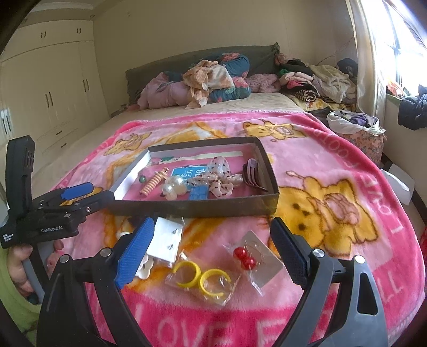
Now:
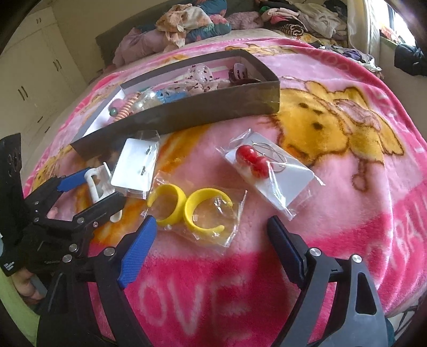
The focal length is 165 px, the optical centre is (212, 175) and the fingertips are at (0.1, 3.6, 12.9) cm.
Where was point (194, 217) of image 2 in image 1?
[205, 284]
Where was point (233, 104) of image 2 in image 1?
[242, 208]
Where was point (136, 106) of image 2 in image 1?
[166, 188]
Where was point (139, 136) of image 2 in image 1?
[168, 217]
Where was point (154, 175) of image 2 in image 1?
[179, 251]
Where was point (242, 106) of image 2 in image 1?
[249, 210]
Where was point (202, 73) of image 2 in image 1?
[221, 166]
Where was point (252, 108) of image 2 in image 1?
[256, 211]
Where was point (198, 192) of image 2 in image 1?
[210, 271]
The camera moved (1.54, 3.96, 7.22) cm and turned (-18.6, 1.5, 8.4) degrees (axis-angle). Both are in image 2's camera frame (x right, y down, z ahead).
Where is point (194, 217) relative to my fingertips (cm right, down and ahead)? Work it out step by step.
Match in image 1: (205, 284)
Lens distortion: too large to triangulate
Estimated depth ≈ 11.8 cm
Right of the camera = (x - centre x) * depth / focal length = (194 - 212) * 11.8 / 165 = -1.3 cm
Down from the camera = (y - centre y) * depth / focal length = (217 - 175) * 11.8 / 165 = 3.0 cm
Offset = (right, down, depth) - fingertips = (-1.3, 3.0, 11.8) - (0.1, 3.6, 12.9) = (-1.4, -0.6, -1.1) cm
Between the fingers? yes
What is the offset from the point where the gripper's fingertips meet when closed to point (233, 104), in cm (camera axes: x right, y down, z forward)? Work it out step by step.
Match in image 1: (242, 208)
Lens distortion: too large to triangulate
Estimated depth ≈ 16.1 cm
Right of the camera ≈ 2.2 cm
Down from the camera ≈ -7.5 cm
Offset = (right, down, depth) - fingertips = (2.2, -7.5, 16.1) - (0.1, 3.6, 12.9) = (2.1, -11.1, 3.2) cm
Between the fingers? no
